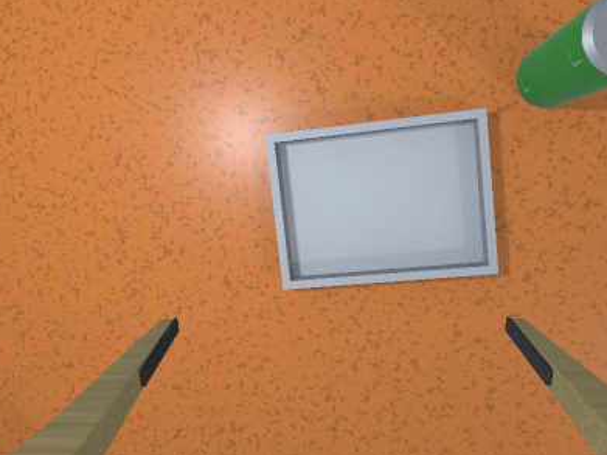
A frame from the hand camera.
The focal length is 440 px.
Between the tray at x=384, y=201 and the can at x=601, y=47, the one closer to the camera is the can.
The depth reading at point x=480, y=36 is 0.38m.
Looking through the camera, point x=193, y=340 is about 0.46m away.
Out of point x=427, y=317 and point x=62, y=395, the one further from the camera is point x=62, y=395.
